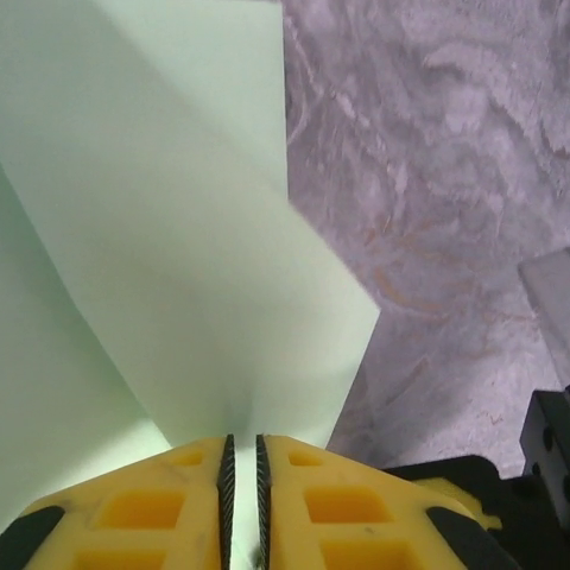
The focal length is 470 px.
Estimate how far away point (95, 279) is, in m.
0.089
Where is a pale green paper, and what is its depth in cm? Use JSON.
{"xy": [226, 314], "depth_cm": 11.1}
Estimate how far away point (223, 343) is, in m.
0.112
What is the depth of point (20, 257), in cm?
8.0
